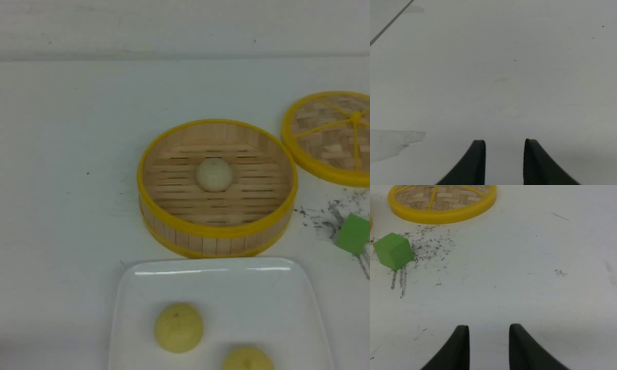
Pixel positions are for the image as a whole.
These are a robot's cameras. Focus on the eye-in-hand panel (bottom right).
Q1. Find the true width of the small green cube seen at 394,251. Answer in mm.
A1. 50 millimeters

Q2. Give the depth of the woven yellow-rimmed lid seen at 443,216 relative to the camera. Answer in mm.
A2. 403 millimeters

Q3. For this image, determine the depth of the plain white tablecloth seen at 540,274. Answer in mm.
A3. 314 millimeters

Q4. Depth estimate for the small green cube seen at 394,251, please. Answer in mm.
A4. 313 millimeters

